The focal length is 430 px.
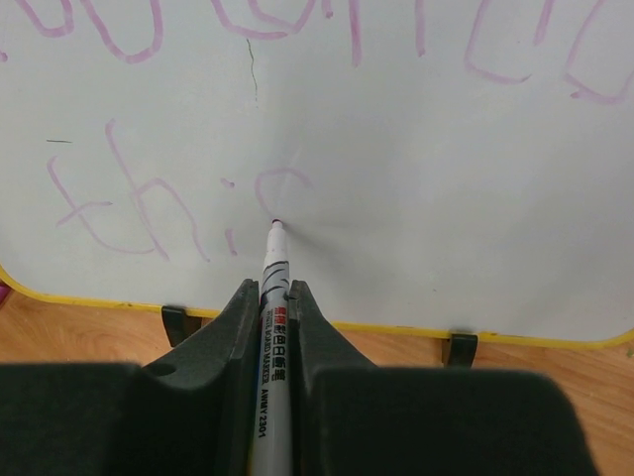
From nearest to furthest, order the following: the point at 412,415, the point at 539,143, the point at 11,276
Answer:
the point at 412,415 < the point at 539,143 < the point at 11,276

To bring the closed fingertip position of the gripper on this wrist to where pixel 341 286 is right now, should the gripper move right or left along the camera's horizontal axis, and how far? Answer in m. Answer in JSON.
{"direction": "right", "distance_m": 0.026}

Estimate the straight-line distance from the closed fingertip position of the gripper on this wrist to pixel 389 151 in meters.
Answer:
0.068

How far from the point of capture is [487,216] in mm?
179

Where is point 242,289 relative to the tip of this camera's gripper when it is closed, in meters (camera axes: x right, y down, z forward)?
(-0.010, -0.003, -0.016)

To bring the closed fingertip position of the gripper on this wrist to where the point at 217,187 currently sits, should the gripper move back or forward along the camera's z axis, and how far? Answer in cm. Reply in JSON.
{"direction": "forward", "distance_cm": 3.7}

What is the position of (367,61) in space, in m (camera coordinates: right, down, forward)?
(0.017, -0.059, 0.144)

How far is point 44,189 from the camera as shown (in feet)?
0.647

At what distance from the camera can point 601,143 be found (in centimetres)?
15.2

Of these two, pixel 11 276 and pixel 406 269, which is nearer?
pixel 406 269

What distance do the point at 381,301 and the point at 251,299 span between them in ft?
0.372

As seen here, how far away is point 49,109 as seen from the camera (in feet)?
0.555

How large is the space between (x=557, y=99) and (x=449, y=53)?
4.0 cm

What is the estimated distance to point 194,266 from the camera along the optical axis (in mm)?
220

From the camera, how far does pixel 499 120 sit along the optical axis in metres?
0.151

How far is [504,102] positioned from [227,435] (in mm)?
135

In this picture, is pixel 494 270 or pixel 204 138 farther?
pixel 494 270

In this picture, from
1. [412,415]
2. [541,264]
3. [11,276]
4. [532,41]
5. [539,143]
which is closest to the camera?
[412,415]

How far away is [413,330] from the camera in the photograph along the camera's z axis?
0.233 m

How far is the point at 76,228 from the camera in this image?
0.695 feet

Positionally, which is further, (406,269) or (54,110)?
(406,269)

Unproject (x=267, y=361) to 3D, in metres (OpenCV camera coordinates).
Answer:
(-0.012, 0.029, 0.099)

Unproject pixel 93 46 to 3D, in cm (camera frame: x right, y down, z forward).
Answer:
(-8.2, -7.0, 15.0)

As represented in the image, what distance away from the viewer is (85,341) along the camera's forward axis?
27.5cm

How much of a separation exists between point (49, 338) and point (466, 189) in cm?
27.7

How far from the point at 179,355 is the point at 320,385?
2.05 inches

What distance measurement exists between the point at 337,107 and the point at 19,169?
152mm
